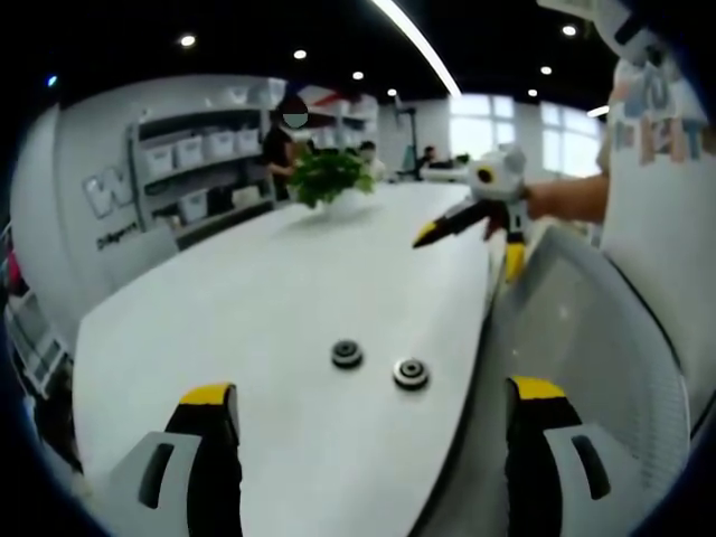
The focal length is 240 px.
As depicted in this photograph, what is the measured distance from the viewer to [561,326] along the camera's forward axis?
0.193 metres

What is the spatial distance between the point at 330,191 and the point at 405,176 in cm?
138.1

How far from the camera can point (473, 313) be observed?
372 mm

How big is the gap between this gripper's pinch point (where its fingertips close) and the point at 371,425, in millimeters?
152

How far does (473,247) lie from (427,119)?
504.1 cm

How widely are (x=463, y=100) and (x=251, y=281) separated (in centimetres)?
543.6

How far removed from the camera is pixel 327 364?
309 mm

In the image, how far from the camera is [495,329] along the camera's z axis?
1.090 feet

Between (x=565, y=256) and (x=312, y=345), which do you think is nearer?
(x=565, y=256)

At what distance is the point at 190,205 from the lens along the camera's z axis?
1.746 meters

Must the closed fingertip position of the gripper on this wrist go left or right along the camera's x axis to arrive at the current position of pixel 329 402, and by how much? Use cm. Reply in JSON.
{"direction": "left", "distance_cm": 4.8}

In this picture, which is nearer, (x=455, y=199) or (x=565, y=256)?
(x=565, y=256)

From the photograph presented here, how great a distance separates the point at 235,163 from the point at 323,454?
307.0cm

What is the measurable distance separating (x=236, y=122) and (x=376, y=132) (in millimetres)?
3072

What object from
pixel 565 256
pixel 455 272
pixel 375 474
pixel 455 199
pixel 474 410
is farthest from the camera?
pixel 455 199

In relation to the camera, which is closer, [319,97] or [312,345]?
[312,345]

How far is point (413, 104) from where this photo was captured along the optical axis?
13.892ft

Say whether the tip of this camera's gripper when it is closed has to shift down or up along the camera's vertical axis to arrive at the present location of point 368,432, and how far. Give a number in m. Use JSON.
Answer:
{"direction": "down", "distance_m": 0.112}

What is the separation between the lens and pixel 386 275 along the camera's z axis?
513 millimetres

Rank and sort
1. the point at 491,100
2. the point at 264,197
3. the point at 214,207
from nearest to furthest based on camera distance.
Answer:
the point at 214,207, the point at 264,197, the point at 491,100

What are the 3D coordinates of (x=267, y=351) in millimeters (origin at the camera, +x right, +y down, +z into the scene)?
(-154, 120, 334)

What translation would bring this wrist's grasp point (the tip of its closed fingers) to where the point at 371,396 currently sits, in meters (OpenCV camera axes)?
(0.003, 0.088, 0.144)

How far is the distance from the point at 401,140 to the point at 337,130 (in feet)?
6.411

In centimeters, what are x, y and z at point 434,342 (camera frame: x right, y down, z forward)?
(9.9, 10.0, 32.8)

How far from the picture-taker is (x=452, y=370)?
27.8cm

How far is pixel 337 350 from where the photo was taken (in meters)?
0.306

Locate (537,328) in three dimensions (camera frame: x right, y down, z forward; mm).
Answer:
(212, 67, 234)
